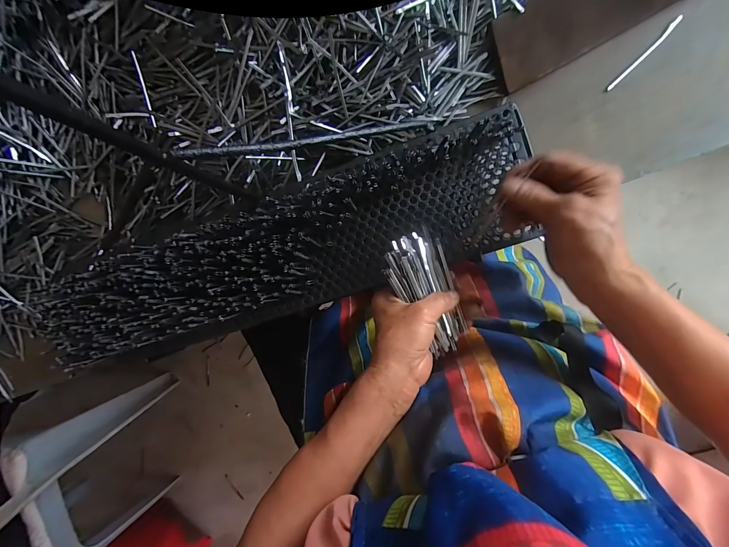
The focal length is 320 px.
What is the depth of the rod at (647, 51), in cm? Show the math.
Edges: (605, 92), (683, 15)
True size ≈ 13.3 cm
Size in pixels = √((683 - 605)² + (92 - 15)²) = 110 px
Distance = focal length × true size / size in pixels = 320 × 13.3 / 110 = 38.7 cm
